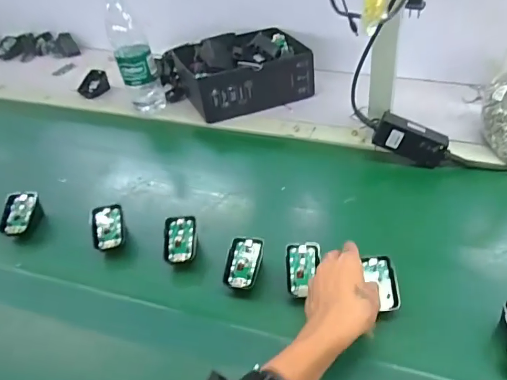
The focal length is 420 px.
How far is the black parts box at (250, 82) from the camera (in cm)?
85.2
